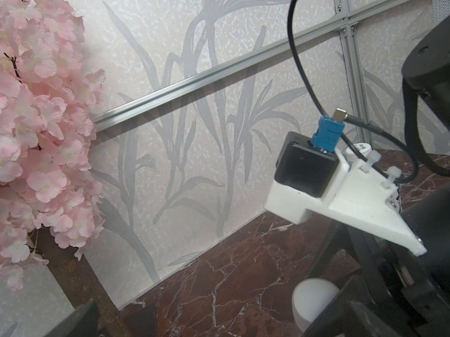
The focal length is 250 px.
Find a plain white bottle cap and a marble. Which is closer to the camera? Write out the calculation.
Plain white bottle cap: at (315, 292), depth ≈ 21.0 cm
Marble: at (223, 304), depth ≈ 49.2 cm
Depths: 21.0 < 49.2
Answer: plain white bottle cap
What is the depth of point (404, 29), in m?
0.67
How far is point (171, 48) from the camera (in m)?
0.60
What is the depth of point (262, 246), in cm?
59.8
